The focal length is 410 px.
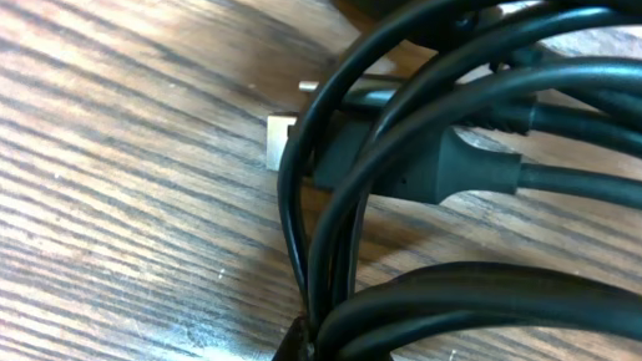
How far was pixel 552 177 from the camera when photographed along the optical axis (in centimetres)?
8.0

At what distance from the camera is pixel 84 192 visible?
0.10 meters

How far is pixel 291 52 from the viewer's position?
8.7cm

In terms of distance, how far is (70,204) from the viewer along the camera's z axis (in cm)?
9.5

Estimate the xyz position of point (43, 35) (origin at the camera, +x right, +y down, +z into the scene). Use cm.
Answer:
(-5.9, -3.1, 9.0)

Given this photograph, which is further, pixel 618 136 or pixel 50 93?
pixel 50 93

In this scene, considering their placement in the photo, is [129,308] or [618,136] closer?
[618,136]

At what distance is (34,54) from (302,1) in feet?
0.19

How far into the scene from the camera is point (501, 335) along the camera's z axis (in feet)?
0.31

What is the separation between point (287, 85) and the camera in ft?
0.29

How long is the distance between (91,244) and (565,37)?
0.375 feet

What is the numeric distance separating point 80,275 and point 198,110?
0.05 m

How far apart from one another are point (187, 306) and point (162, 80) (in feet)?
0.17

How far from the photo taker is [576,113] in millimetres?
73

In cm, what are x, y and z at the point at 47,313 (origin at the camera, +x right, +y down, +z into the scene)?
(-6.6, 3.2, 10.0)

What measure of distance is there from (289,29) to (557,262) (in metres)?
0.08

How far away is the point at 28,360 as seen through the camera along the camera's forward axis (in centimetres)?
10.3

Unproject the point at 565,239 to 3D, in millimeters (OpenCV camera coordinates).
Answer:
(57, 14, 90)

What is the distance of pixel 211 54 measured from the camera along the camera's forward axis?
0.09 metres

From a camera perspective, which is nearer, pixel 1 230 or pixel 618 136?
pixel 618 136

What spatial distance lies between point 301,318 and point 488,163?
2.08 inches
